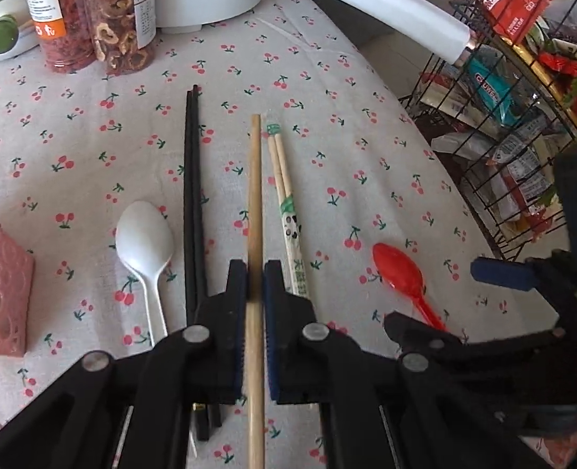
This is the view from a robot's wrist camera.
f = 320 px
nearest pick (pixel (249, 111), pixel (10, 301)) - pixel (10, 301)
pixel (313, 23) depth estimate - 31.5cm
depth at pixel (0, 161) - 16.7cm
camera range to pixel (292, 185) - 22.6cm
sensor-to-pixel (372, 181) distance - 24.5cm
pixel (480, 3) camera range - 24.8cm
